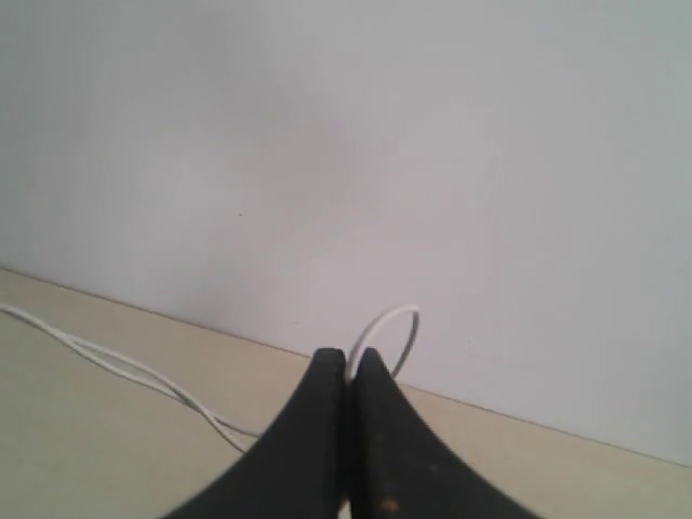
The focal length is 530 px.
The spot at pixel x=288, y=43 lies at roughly 48 cm from the camera.
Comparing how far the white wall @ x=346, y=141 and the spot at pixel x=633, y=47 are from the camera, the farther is the white wall @ x=346, y=141.
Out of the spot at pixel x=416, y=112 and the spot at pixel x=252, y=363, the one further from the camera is the spot at pixel x=252, y=363.
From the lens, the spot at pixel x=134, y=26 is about 50 cm away.
